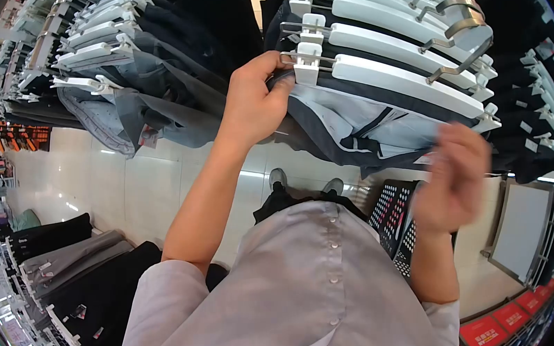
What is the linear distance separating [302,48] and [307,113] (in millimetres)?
106

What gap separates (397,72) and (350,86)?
0.196 feet

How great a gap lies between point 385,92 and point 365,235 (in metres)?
0.252

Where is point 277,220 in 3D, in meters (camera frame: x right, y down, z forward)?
(0.002, 0.101, 0.450)

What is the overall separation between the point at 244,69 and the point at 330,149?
182 mm

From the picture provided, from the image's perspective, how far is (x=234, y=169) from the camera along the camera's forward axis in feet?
0.791

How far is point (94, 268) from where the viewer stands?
97.0 centimetres

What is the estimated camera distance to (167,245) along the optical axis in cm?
26.7

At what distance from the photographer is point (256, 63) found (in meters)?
0.195

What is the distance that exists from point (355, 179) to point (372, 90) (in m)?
1.190

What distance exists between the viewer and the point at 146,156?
4.798ft

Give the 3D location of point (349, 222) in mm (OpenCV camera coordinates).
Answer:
(139, 95, 384)

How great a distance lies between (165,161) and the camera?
1.441 metres

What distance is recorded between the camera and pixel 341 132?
0.352m

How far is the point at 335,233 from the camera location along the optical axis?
349 mm

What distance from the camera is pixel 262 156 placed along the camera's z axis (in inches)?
52.95

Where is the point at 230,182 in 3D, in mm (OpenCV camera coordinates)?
(-55, 12, 249)
